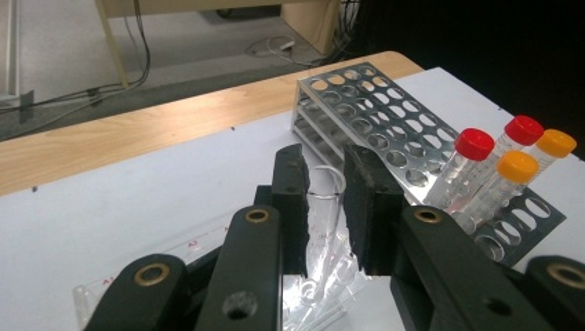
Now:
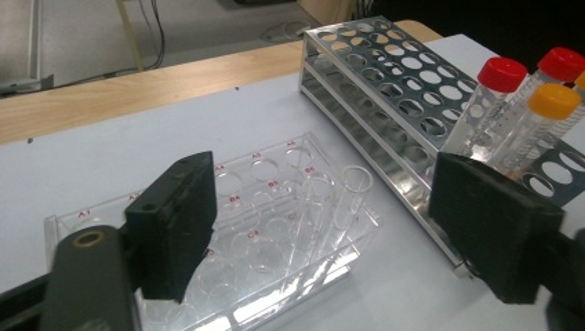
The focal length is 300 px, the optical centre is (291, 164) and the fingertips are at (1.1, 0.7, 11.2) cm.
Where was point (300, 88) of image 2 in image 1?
[292, 128]
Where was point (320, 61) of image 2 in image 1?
[312, 106]
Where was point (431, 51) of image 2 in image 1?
[413, 99]
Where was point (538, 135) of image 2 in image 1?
[504, 193]
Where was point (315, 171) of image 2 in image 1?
[316, 229]
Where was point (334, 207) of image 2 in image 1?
[333, 263]
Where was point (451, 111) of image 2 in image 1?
[432, 161]
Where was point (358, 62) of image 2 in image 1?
[347, 112]
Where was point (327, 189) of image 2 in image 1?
[327, 245]
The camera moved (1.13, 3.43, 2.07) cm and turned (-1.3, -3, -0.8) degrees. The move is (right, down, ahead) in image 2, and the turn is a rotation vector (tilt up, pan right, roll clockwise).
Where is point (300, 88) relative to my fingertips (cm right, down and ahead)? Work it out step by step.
Match in image 1: (292, 128)
Lens distortion: small
Without the rotation = (292, 128) rotated by (1.3, 3, 0.8) degrees = (308, 121)
Parallax in y = 121 - 88 = 33 px
Pixels from centre = 121 - 164 = -43 px
Depth = (focal length · move down - pixels from centre · move ahead) / parallax = (300 · 3.43 - (-43) · 2.07) / 33 = (1029 - (-89.01)) / 33 = 1118.01 / 33 = 33.9 cm
Right of the camera = (x - centre x) · depth / focal length = (300 - 291) · 33.9 / 300 = 1.0 cm
Down from the camera = (y - centre y) · depth / focal length = (88 - 164) · 33.9 / 300 = -8.6 cm
Offset = (right, down, depth) - fingertips = (1.0, -8.6, 33.9) - (1.1, 0.7, 11.2) = (-0.1, -9.3, 22.7) cm
Would closing now pinch that exact spot? no
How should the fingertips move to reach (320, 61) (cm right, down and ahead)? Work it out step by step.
Match in image 1: (312, 106)
Lens distortion: small
Without the rotation = (312, 106) rotated by (1.3, 3, 0.8) degrees = (329, 99)
Parallax in y = 99 - 61 = 38 px
Pixels from centre = 99 - 164 = -65 px
Depth = (focal length · move down - pixels from centre · move ahead) / parallax = (300 · 3.43 - (-65) · 2.07) / 38 = (1029 - (-134.55)) / 38 = 1163.55 / 38 = 30.6 cm
Right of the camera = (x - centre x) · depth / focal length = (320 - 291) · 30.6 / 300 = 3.0 cm
Down from the camera = (y - centre y) · depth / focal length = (61 - 164) · 30.6 / 300 = -10.5 cm
Offset = (right, down, depth) - fingertips = (3.0, -10.5, 30.6) - (1.1, 0.7, 11.2) = (1.9, -11.2, 19.4) cm
Would closing now pinch that exact spot? no
